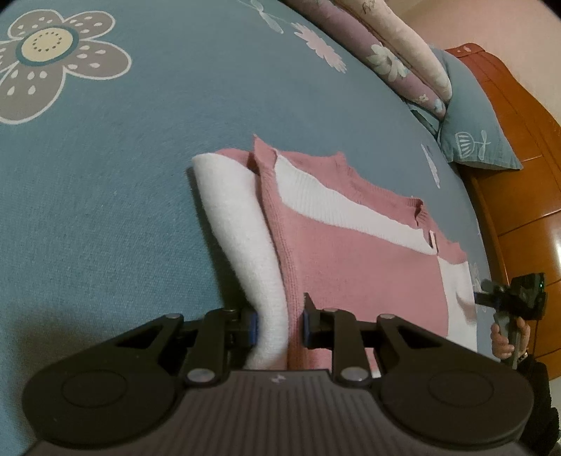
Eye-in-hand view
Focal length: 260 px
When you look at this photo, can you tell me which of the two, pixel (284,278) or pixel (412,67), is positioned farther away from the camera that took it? Pixel (412,67).
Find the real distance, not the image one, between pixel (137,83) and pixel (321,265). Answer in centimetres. 18.5 cm.
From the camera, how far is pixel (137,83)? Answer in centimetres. 14.6 cm.
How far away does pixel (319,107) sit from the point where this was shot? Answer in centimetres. 28.9 cm.
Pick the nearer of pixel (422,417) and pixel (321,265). Pixel (422,417).
